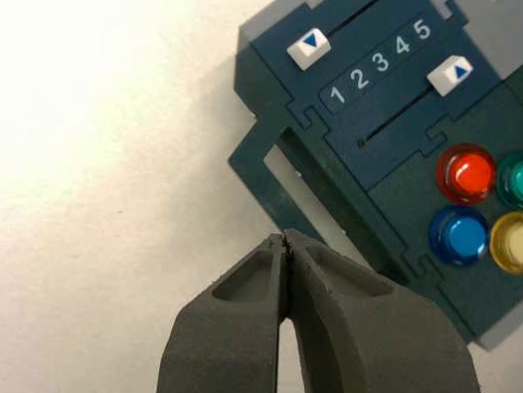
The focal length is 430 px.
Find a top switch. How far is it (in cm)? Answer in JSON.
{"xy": [310, 48], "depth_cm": 22.0}
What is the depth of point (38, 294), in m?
0.309
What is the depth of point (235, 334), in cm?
7.5
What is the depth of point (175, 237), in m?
0.317
